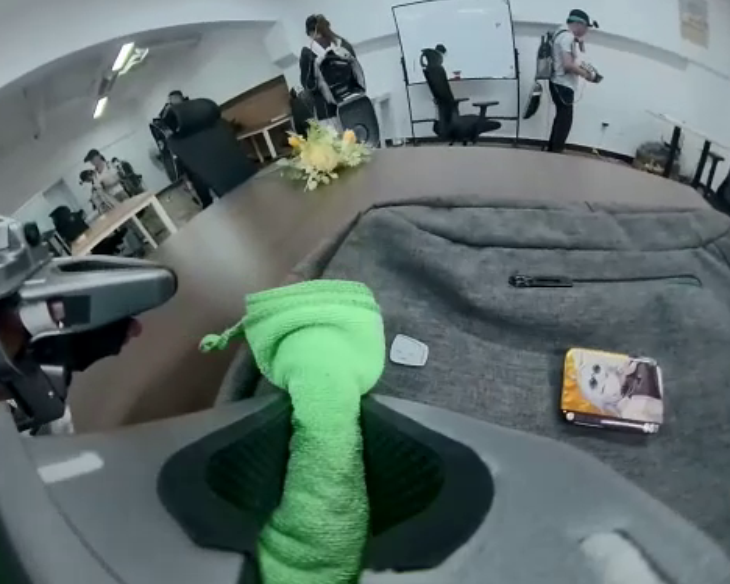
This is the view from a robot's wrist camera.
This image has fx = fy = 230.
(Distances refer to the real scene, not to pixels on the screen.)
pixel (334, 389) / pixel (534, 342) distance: 0.126 m
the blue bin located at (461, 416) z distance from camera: no blue bin in this image
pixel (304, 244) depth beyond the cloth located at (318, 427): 0.226 m
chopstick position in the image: not in the image
